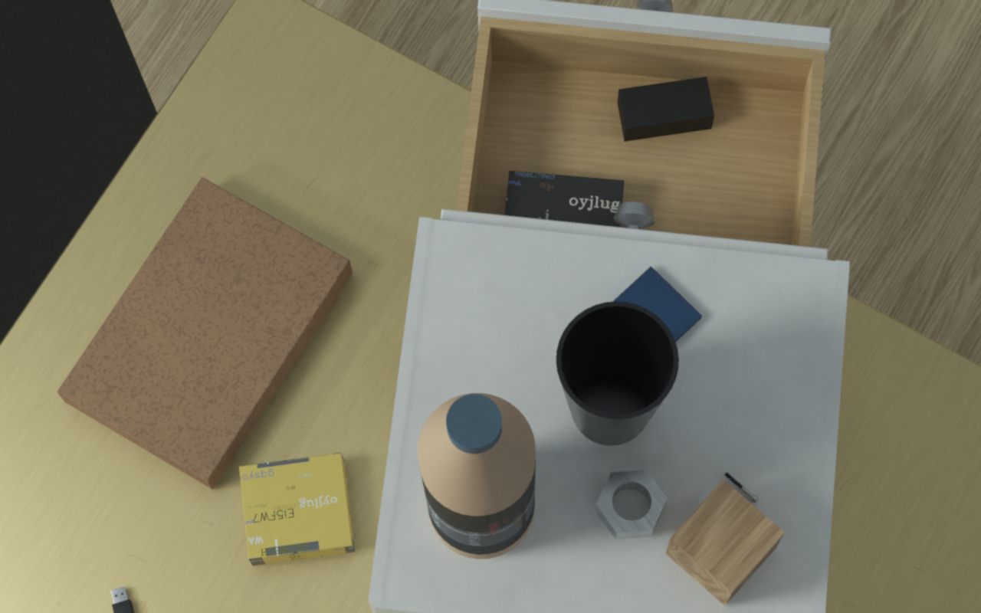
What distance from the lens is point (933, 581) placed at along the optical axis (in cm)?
179.9

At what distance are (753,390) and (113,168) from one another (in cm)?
135.2

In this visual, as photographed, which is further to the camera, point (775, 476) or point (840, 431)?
point (840, 431)

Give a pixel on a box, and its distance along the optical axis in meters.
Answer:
(296, 509), 1.798 meters

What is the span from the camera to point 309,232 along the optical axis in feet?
6.235

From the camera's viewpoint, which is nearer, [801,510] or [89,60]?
[801,510]

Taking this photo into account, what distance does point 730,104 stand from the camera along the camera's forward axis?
1636 mm

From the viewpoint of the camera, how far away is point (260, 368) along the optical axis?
182.8cm

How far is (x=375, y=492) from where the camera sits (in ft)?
6.002

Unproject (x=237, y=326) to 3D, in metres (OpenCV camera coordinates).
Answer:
(-0.213, 0.017, 1.839)

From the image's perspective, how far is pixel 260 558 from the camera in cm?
178.7

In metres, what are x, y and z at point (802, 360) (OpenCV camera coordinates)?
(0.199, 0.035, 1.396)

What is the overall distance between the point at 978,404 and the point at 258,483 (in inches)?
23.98

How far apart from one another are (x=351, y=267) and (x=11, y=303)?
0.761 meters

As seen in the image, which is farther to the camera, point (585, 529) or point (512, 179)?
point (512, 179)

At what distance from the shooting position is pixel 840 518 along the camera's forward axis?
1817mm

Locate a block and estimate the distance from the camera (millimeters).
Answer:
(665, 109), 1607 millimeters

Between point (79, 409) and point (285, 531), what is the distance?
212 mm

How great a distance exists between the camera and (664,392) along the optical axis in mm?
1279
